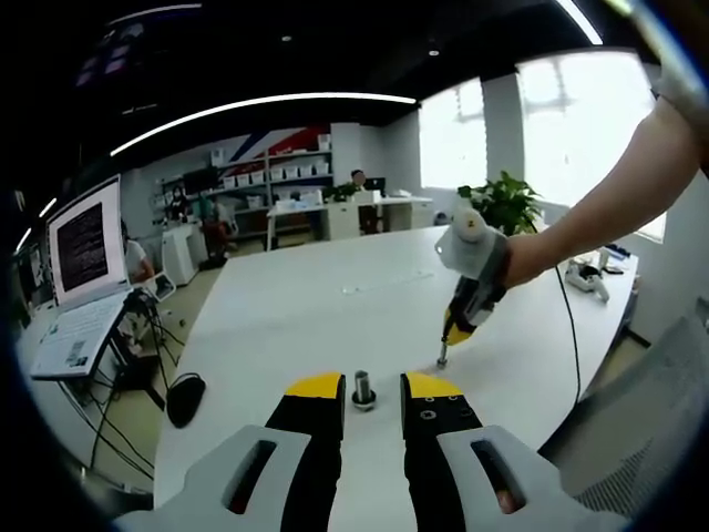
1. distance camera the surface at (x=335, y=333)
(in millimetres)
roughly 485 millimetres
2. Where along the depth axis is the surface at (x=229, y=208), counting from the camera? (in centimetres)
roughly 404.6 centimetres
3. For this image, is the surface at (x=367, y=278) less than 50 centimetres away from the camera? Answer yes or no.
no
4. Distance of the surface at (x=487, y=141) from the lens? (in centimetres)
roughly 236.0 centimetres
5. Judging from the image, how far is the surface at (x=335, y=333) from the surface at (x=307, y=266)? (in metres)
roughly 0.452 metres
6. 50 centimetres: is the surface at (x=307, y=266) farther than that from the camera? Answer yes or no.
yes
